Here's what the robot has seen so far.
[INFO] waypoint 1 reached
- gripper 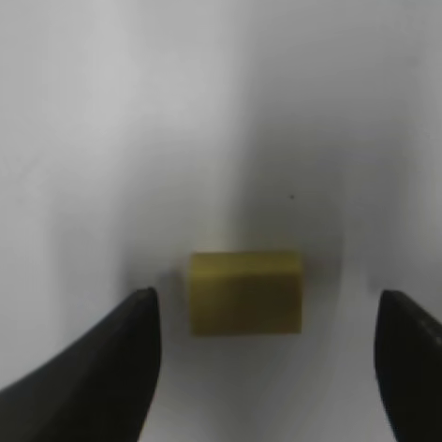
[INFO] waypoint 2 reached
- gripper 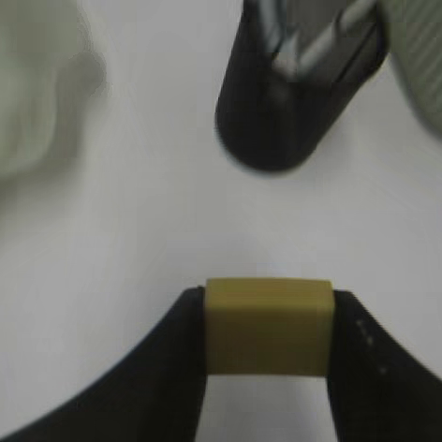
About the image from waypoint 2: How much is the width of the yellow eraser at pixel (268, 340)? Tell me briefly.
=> The yellow eraser at pixel (268, 340): about 2.9cm.
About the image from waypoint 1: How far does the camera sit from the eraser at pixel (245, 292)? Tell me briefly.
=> Depth: 12.5cm.
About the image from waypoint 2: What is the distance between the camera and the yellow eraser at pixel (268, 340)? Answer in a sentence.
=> The camera is 10.7cm from the yellow eraser at pixel (268, 340).
